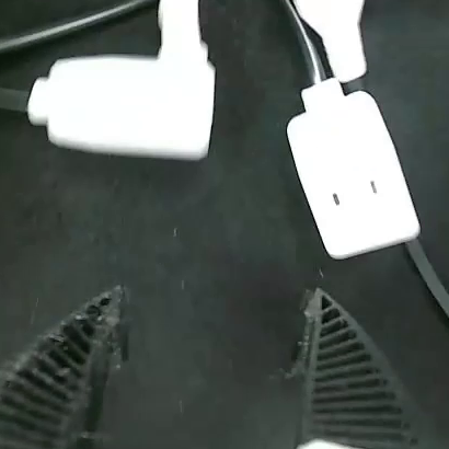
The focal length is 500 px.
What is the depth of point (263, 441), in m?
0.218
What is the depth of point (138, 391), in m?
0.208
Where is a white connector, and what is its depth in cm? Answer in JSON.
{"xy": [330, 7], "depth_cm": 15.5}
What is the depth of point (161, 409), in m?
0.211
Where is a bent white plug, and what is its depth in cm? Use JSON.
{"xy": [101, 103], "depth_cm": 15.6}
